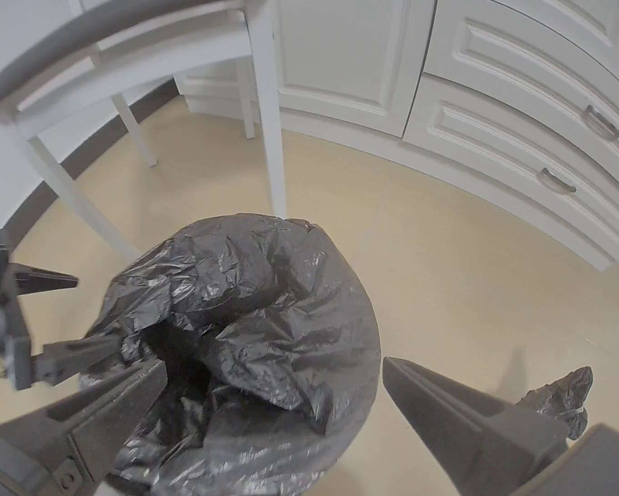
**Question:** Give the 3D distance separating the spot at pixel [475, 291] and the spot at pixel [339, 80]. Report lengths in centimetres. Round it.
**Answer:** ~56 centimetres

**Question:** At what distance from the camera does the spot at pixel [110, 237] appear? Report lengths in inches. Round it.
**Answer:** ~14 inches

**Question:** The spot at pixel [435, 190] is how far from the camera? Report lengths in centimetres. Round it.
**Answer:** ~59 centimetres

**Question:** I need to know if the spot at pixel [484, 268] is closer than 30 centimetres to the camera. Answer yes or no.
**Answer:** no

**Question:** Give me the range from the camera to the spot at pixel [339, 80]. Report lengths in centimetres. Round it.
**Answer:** ~51 centimetres

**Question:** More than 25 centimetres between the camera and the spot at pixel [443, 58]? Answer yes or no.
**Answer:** yes

